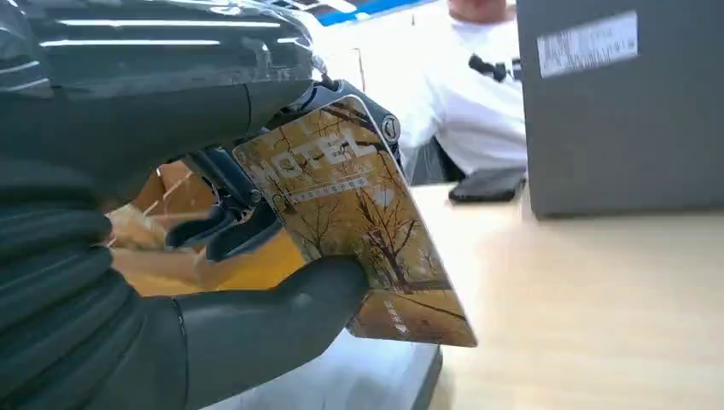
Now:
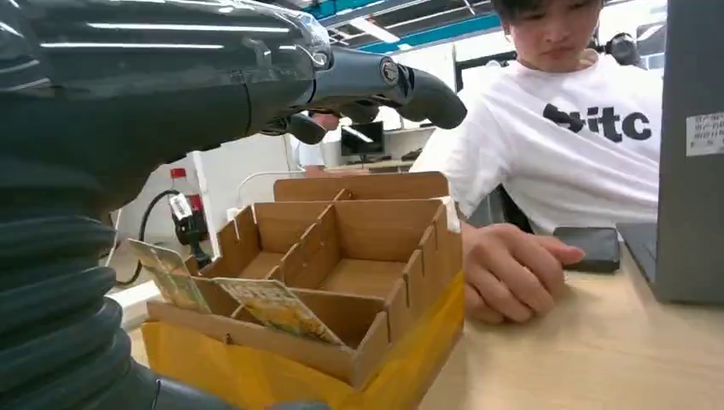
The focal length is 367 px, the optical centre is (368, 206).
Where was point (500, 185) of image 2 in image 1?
[434, 137]
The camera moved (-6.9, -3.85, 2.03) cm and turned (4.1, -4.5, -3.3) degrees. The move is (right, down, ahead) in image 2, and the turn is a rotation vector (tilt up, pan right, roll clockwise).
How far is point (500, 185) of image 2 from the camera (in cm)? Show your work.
Same point in image 1: (434, 137)
Lens distortion: small
Without the rotation = (434, 137) rotated by (-4.1, 4.5, 3.3) degrees = (467, 168)
Shift in x = 467 - 500 = -33 px
Pixels from centre = 467 - 368 = 99 px
Depth = (focal length * move right - pixels from centre * move ahead) / shift = (367 * (-6.9) - 99 * 2.03) / (-33) = (-2532.3 - 200.97) / (-33) = -2733.27 / (-33) = 82.8 cm
